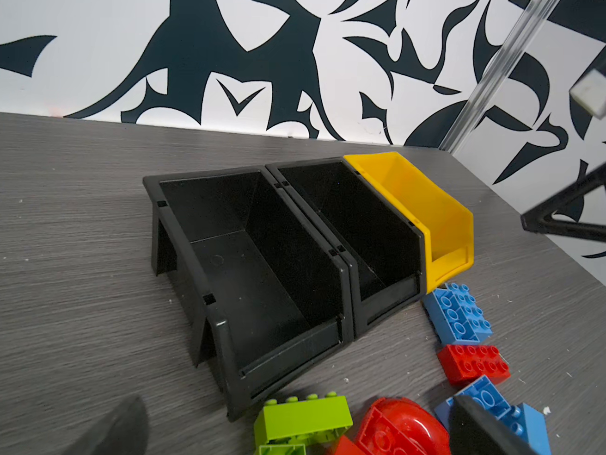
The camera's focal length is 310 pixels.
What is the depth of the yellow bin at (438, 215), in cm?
41.3
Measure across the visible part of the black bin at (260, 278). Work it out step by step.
Physical size ~ 18.5 cm
Edge pixels: (182, 174), (305, 370)
Size in pixels = sqrt((305 - 182)**2 + (370 - 174)**2) = 231 px
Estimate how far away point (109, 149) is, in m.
0.40
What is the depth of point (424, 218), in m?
0.45
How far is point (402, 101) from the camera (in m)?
0.69
